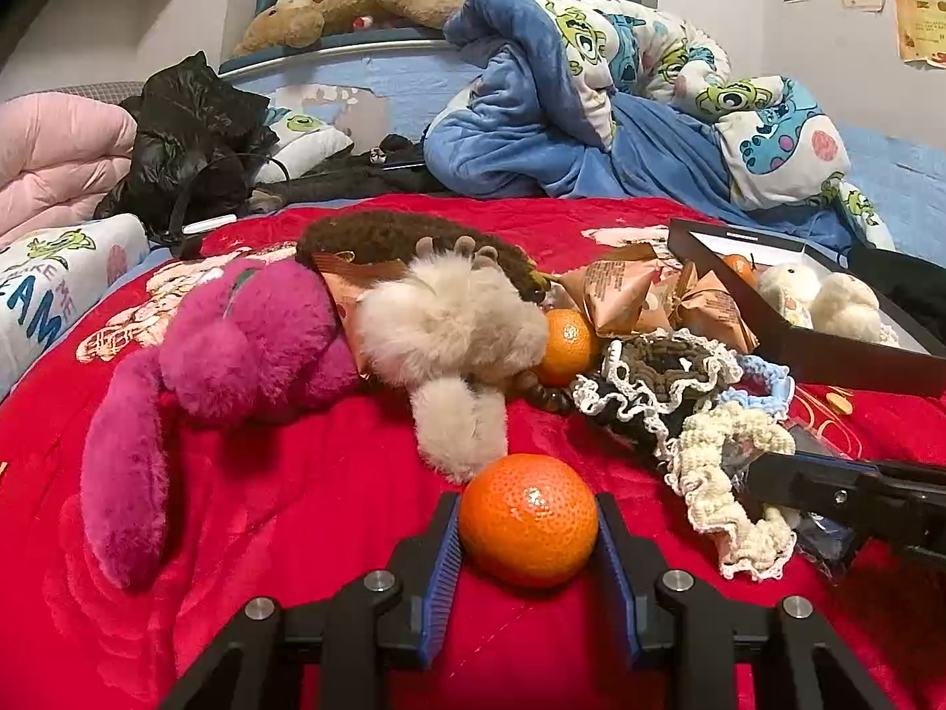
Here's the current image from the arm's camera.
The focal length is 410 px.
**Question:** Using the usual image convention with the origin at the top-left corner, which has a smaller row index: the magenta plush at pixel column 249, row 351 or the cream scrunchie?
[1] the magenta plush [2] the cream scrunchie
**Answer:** 1

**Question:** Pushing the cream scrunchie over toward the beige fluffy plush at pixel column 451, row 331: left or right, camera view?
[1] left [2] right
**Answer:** 1

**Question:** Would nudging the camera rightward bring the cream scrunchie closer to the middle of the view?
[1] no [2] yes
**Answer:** 2

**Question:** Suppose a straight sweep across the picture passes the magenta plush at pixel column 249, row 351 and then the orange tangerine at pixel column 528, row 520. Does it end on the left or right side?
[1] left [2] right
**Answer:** 2

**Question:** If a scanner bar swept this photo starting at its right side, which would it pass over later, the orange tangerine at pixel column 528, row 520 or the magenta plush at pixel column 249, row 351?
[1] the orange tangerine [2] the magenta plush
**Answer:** 2

